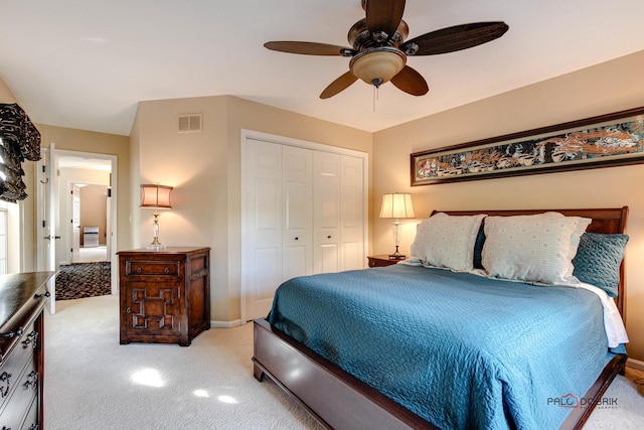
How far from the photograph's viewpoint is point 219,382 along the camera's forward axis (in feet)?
6.84

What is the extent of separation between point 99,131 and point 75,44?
2.54 meters

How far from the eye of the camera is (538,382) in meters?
1.11

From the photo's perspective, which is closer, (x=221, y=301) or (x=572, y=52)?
(x=572, y=52)

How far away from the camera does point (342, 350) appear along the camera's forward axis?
149cm

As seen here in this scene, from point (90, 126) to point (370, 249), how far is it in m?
4.28

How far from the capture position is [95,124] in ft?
13.1

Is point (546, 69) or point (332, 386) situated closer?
point (332, 386)

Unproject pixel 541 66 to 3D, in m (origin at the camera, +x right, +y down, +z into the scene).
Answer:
(1.83, -1.23, 2.45)

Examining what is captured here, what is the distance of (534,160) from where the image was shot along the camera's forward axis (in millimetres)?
2725

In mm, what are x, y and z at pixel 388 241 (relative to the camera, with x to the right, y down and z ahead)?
(928, 363, 4090)

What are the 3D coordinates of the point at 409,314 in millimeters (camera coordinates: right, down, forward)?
(397, 455, 1346)

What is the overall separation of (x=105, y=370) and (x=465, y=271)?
2.91m

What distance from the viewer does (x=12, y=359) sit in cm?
101

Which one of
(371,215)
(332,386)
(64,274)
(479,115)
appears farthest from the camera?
(64,274)

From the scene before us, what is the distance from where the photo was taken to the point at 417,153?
370cm

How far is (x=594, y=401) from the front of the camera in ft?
5.47

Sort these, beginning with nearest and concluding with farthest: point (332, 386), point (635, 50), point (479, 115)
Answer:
1. point (332, 386)
2. point (635, 50)
3. point (479, 115)

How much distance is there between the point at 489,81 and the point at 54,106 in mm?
4632

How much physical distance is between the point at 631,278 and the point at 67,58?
4751 mm

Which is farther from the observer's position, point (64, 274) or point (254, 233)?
point (64, 274)

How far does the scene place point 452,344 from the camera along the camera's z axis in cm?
111

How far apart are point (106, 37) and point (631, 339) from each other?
14.8 ft
